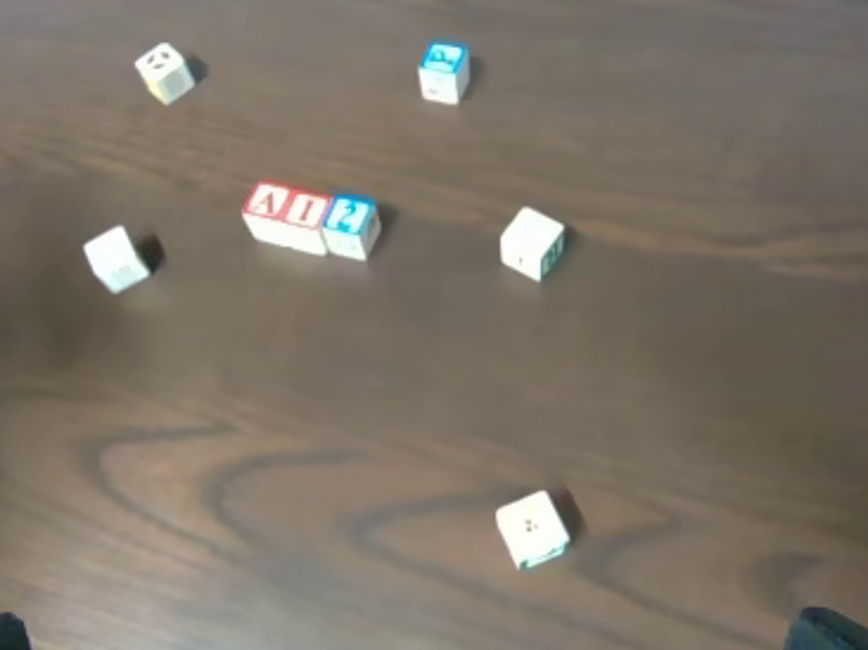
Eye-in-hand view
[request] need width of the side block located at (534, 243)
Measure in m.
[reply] ~0.041 metres
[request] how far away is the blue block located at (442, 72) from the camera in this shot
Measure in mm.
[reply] ~567 millimetres
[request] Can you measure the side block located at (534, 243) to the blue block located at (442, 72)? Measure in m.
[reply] ~0.170 metres
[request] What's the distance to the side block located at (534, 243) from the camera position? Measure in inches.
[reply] ~19.3 inches
